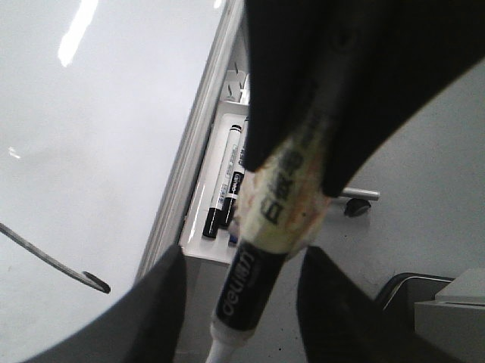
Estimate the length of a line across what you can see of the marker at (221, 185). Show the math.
True span ≈ 14.4 cm
Edge pixels: (208, 237), (238, 124)
Span in the image = √((238 - 208)² + (237 - 124)²) = 117 px
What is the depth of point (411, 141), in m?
1.18
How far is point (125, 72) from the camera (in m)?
0.26
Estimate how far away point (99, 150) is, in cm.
23.8
